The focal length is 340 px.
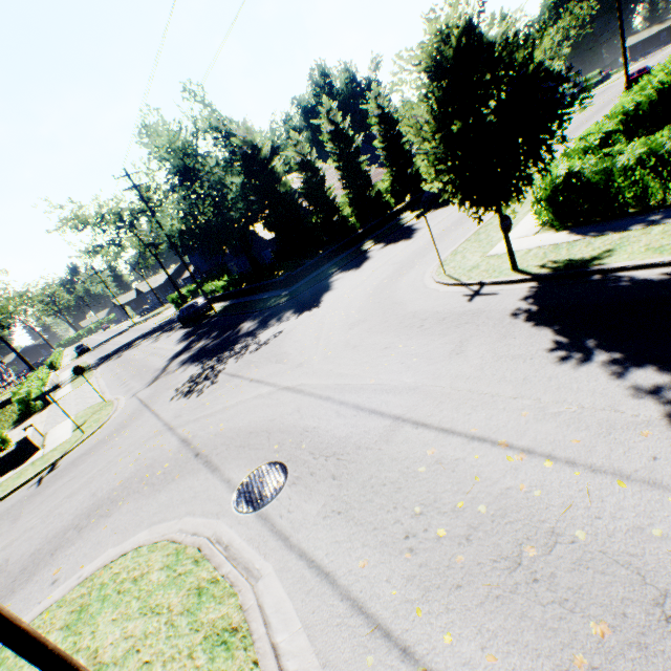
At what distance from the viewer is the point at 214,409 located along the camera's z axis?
34.2 ft

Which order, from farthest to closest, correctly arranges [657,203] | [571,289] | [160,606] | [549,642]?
1. [657,203]
2. [571,289]
3. [160,606]
4. [549,642]

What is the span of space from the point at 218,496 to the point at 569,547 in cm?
570

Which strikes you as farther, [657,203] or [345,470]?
[657,203]

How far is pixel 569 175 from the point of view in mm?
9539

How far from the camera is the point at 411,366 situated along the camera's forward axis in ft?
24.8

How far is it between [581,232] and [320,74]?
7965 centimetres

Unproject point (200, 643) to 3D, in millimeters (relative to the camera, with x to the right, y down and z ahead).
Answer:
(-1630, 3722, 4059)

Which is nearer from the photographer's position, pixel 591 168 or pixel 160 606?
pixel 160 606

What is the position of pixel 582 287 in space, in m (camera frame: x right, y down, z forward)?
(5.38, -1.04, 7.31)

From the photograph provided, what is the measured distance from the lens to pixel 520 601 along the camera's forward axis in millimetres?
3139

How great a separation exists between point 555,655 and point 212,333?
21.3 meters

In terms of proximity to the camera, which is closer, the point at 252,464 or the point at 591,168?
the point at 252,464

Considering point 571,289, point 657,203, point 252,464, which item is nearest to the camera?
point 252,464

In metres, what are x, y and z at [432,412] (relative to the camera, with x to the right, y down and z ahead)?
(1.72, 1.36, 5.94)

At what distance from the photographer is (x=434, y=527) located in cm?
411

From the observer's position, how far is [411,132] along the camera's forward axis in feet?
28.5

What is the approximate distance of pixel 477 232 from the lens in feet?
47.1

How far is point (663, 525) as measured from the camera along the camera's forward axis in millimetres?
3160

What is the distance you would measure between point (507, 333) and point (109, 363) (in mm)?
34889

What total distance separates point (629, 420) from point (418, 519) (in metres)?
2.91

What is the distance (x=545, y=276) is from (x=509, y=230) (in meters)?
1.60

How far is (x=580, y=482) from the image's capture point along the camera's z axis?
150 inches
